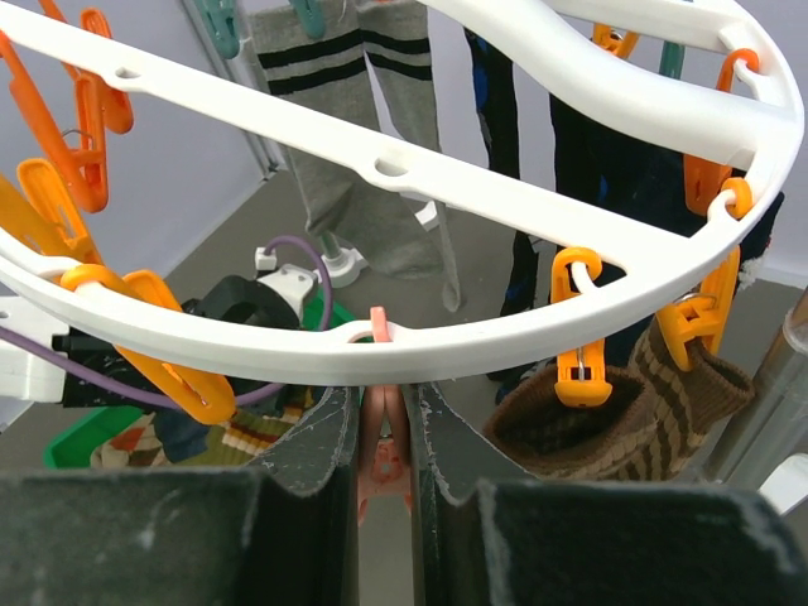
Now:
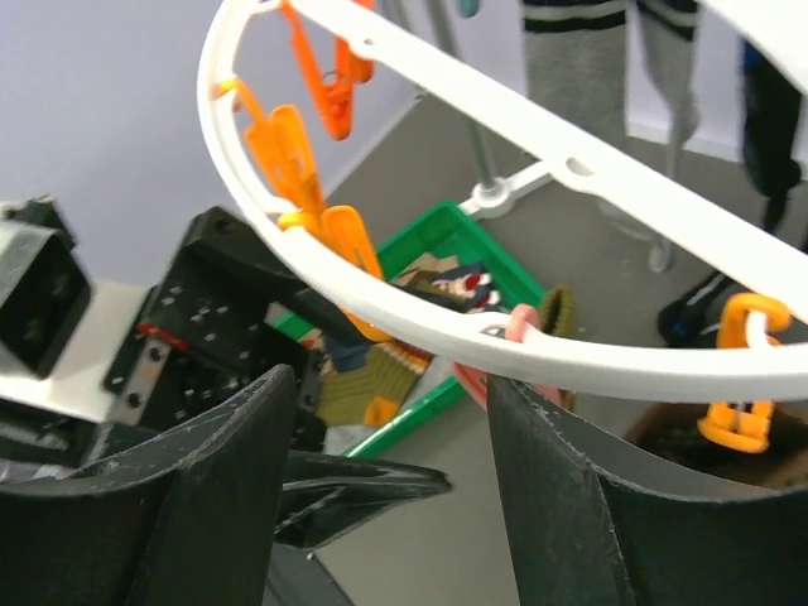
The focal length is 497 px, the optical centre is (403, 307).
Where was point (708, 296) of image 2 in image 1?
hidden
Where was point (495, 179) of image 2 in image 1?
[340, 250]
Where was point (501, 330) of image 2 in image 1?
moved
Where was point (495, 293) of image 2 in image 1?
hidden
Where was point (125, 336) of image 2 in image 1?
out of view
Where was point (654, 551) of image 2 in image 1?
on the gripper
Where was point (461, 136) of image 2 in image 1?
[306, 214]
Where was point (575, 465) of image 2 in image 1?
on the gripper
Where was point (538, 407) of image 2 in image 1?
on the gripper
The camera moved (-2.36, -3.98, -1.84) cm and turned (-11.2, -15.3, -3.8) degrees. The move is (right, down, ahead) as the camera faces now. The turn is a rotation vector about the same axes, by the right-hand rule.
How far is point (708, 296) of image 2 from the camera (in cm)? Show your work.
Match in image 1: hidden, so can't triangulate
Estimated depth ≈ 52.1 cm
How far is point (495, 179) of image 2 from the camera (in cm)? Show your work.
Match in image 1: (340, 250)
Lens distortion: small
With the camera's turn undone = (340, 250) rotated by (11.2, 15.3, 3.8) degrees = (482, 147)
Shift in y = 147 - 179 = -32 px
Pixels from centre = 147 - 307 = -160 px
Depth = (focal length * move down - pixels from centre * move ahead) / shift = (497 * (-3.98) - (-160) * (-1.84)) / (-32) = (-1978.06 - 294.4) / (-32) = -2272.46 / (-32) = 71.0 cm
